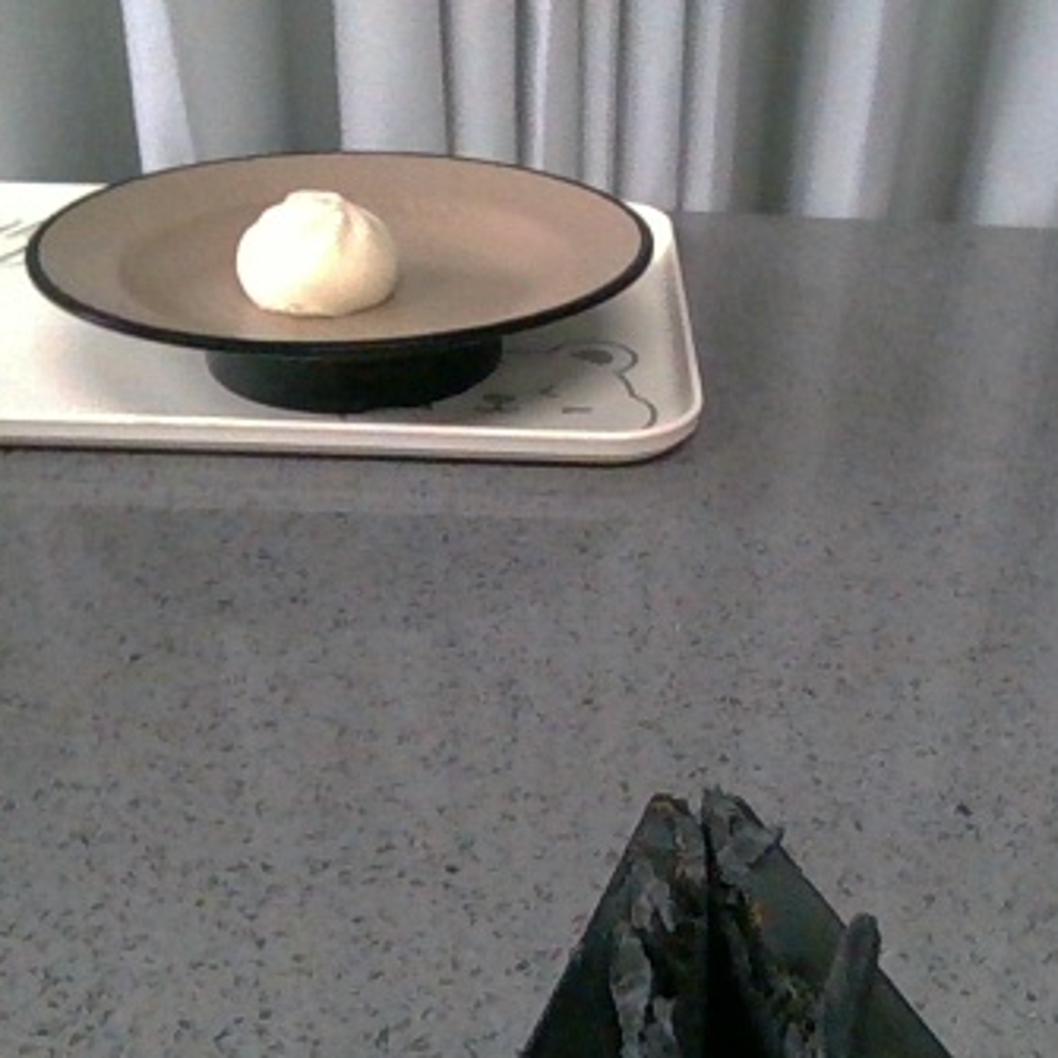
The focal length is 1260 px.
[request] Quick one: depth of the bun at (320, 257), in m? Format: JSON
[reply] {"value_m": 0.447}
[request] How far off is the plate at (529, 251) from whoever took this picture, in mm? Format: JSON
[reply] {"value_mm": 510}
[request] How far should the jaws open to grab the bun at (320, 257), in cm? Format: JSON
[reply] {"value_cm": 5.7}
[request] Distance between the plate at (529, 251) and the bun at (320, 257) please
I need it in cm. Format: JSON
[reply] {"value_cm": 9.7}
